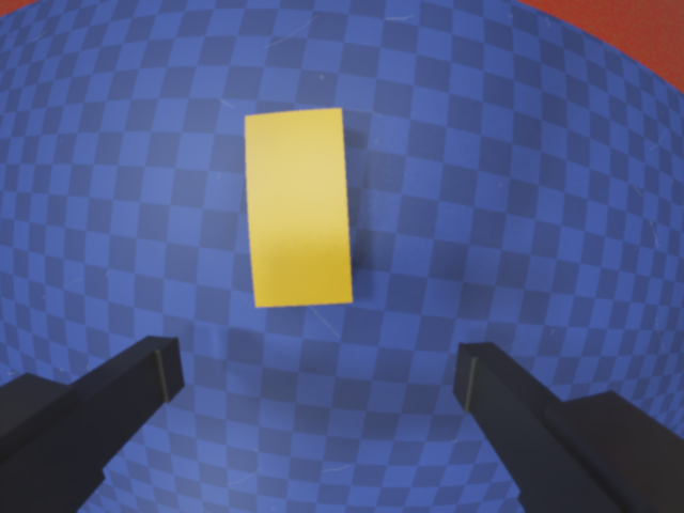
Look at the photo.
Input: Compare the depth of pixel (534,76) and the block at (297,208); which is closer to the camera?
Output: block at (297,208)
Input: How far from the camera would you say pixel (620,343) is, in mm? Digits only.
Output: 167
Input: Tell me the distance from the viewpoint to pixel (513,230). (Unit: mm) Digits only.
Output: 158
